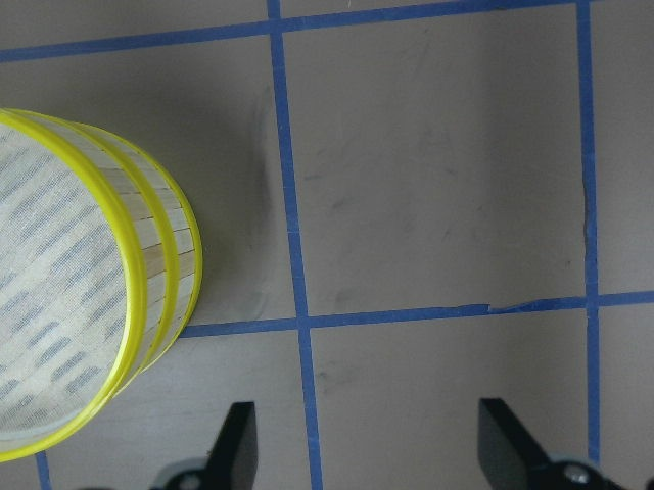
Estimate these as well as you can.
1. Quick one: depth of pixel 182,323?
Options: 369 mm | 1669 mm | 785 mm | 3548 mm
369 mm
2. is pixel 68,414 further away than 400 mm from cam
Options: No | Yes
No
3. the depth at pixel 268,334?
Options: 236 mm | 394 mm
394 mm
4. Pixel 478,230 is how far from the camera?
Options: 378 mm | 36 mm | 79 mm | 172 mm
378 mm
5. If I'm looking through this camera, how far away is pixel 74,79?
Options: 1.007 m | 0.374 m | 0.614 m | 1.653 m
0.374 m
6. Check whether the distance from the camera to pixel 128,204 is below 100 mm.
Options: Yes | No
No
